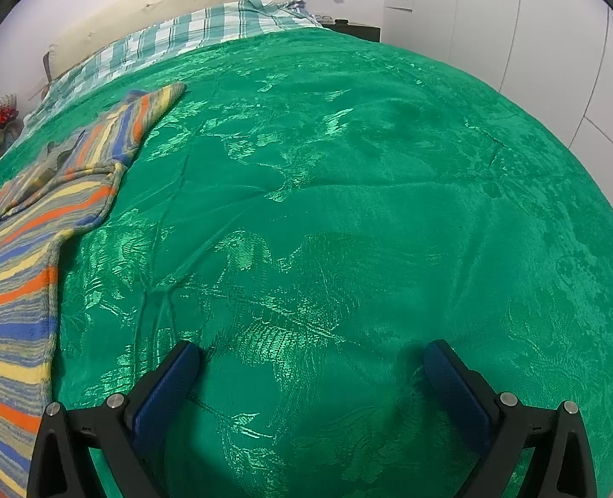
1. From the camera, how far is the spot at <109, 222>?
a) 14.1 cm
b) 6.7 cm
c) 29.8 cm
a)
2. From the camera, how far is the spot at <384, 162>?
a) 15.4 cm
b) 63.0 cm
c) 31.2 cm
a)
3. From the camera, how far is the spot at <485, 219>?
a) 8.6 cm
b) 12.6 cm
b)
4. From the camera, how far is the spot at <108, 325>?
a) 4.2 cm
b) 10.1 cm
c) 6.5 cm
d) 2.7 cm
b)
5. From the camera, how far is the spot at <510, 188>?
a) 7.4 cm
b) 26.2 cm
c) 13.9 cm
c)
6. From the camera, how far is the spot at <144, 343>?
a) 4.9 cm
b) 9.8 cm
b)
7. distance from camera to the spot at <261, 122>?
a) 40.3 cm
b) 27.8 cm
c) 58.4 cm
d) 19.2 cm
d)
8. Tell me how far it is between the spot at <384, 162> and the spot at <144, 343>.
a) 16.6 cm
b) 27.0 cm
a)
